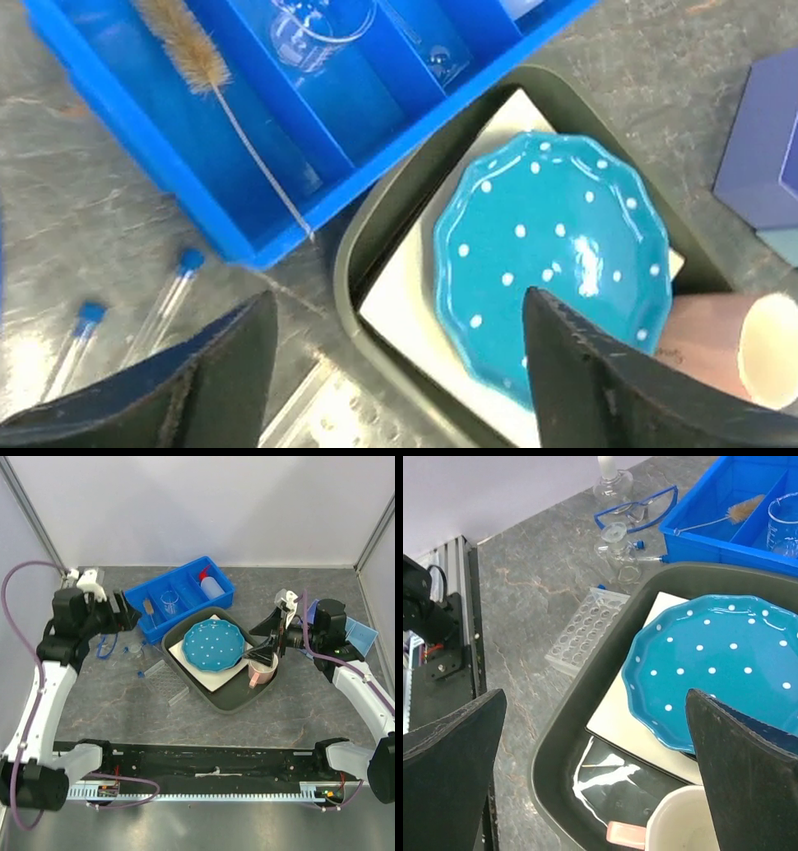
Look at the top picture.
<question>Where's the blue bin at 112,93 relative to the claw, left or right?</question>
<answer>Left.</answer>
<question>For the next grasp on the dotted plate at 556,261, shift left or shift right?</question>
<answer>Right.</answer>
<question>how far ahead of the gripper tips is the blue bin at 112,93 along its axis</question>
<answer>About 148 mm.</answer>
